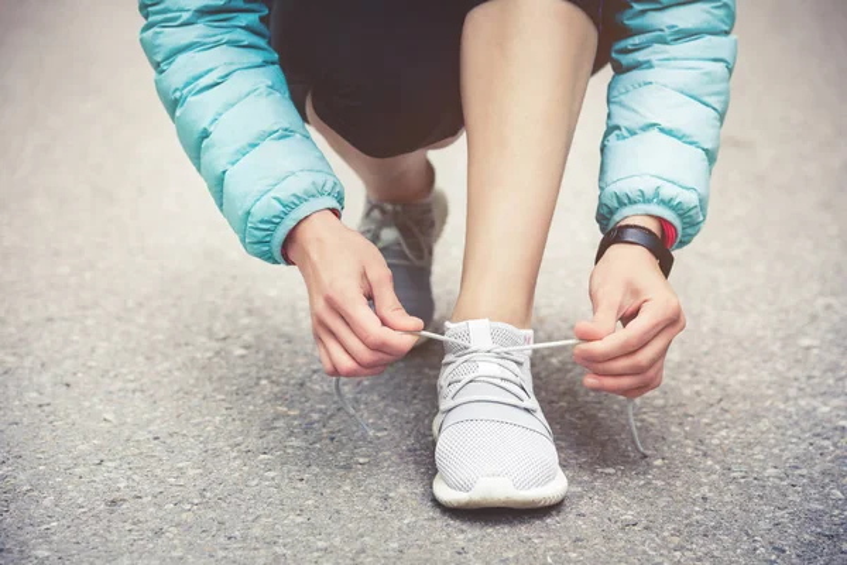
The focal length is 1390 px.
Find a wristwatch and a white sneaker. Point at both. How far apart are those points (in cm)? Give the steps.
Wristwatch: at (637, 240), depth ≈ 115.9 cm
White sneaker: at (491, 424), depth ≈ 114.1 cm
Offset in the image plane ≈ 19.4 cm
Depth offset = 115.9 - 114.1 = 1.8 cm
Straight-line distance = √(offset in the image plane² + depth offset²) = √(19.4² + 1.8²) = 19.5 cm
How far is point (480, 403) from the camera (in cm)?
116.1
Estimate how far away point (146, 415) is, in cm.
131.8
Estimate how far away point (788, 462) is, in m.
1.248
